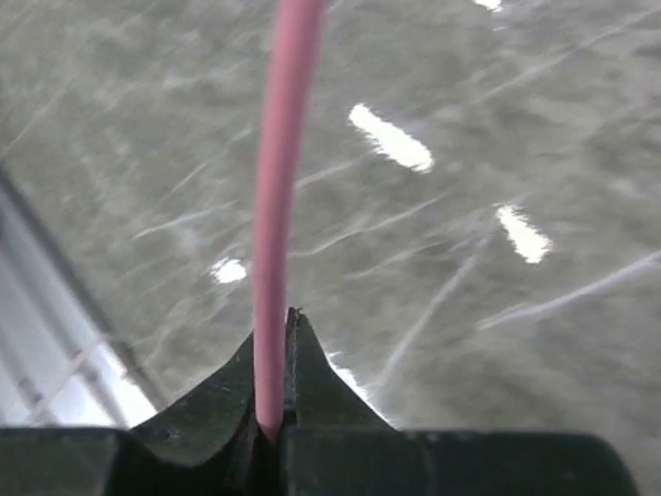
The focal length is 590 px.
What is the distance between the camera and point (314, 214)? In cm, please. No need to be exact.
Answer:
23 cm
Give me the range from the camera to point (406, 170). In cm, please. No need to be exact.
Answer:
22 cm
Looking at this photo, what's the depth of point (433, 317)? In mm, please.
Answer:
207 mm
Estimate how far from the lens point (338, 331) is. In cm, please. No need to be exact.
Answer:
22 cm
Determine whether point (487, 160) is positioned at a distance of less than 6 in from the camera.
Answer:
no
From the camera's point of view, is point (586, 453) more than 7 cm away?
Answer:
no
